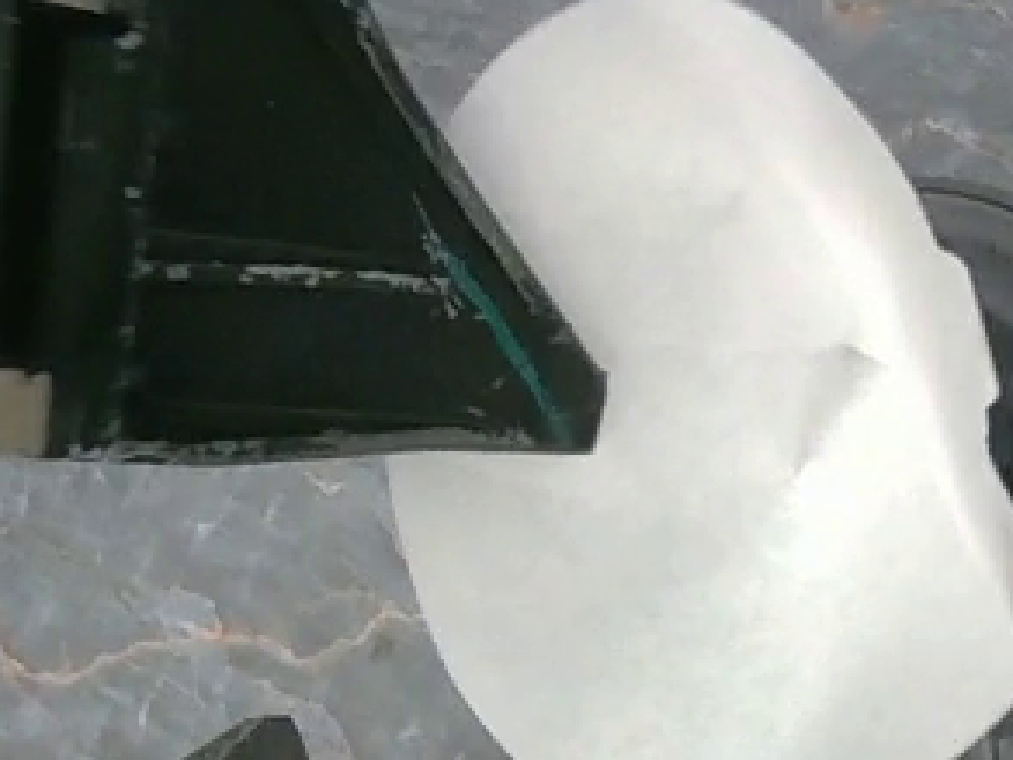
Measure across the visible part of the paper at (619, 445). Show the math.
True size ≈ 9.1 cm
Edge pixels: (396, 509), (983, 342)
Size in pixels = √((983 - 396)² + (509 - 342)²) = 610 px
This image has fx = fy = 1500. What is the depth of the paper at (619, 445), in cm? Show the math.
Depth = focal length × true size / size in pixels = 1500 × 9.1 / 610 = 22.4 cm
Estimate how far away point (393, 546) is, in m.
0.528
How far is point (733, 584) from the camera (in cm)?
21.5
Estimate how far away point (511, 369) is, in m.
0.214
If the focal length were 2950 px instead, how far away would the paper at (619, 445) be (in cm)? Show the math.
Depth = focal length × true size / size in pixels = 2950 × 9.1 / 610 = 44.0 cm
